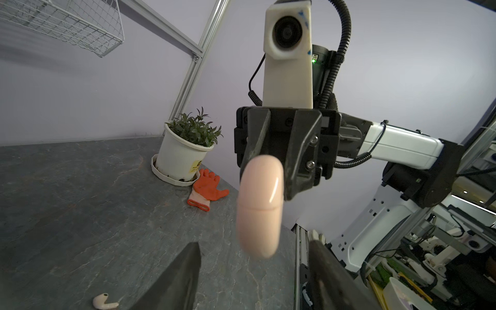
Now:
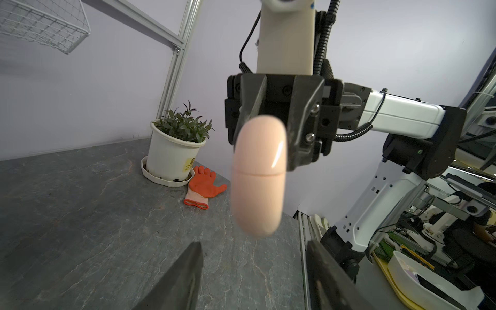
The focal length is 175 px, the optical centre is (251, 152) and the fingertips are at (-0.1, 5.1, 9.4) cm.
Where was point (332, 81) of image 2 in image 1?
[331, 112]
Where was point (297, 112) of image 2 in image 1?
[295, 147]
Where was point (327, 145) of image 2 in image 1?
[328, 170]
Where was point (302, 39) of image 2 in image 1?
[302, 80]
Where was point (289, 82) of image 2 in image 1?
[291, 116]
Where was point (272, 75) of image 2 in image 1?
[275, 109]
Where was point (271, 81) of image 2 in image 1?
[275, 114]
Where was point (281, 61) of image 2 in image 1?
[284, 96]
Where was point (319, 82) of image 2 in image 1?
[317, 117]
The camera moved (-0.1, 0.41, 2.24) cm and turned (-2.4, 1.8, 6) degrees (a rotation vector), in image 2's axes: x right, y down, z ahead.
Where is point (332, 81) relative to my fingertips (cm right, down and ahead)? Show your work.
In image 1: (331, 112)
Lens distortion: small, but non-square pixels can throw off triangulation
Depth by eye ~ 14.8 cm
Right of the camera ~ 6.9 cm
Down from the camera ~ -5.7 cm
Offset = (right, down, depth) - fingertips = (6.9, -5.7, 14.8) - (-0.1, 5.1, 9.4) = (7.0, -10.8, 5.4) cm
Would the fingertips close on that exact spot? no
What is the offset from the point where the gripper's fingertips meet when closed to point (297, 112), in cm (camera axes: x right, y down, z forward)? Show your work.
In image 1: (295, 147)
Lens distortion: small, but non-square pixels can throw off triangulation
Depth by eye ~ 9.7 cm
Right of the camera = (x - centre x) * depth / focal length = (297 - 251) * 9.7 / 175 = 2.5 cm
Down from the camera = (y - centre y) * depth / focal length = (112 - 152) * 9.7 / 175 = -2.2 cm
Offset = (right, down, depth) - fingertips = (2.5, -2.2, 9.7) - (-0.1, 5.1, 9.4) = (2.6, -7.3, 0.3) cm
Would the fingertips close on that exact spot? no
